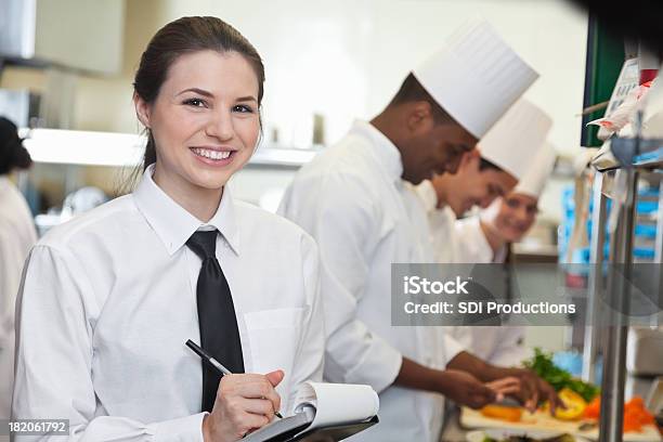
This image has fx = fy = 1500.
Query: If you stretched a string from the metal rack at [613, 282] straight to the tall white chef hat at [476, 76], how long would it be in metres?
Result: approx 0.73 meters
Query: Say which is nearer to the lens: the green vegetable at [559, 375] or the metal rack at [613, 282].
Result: I'd say the metal rack.
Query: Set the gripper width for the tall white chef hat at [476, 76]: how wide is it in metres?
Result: Just about 0.24 meters.
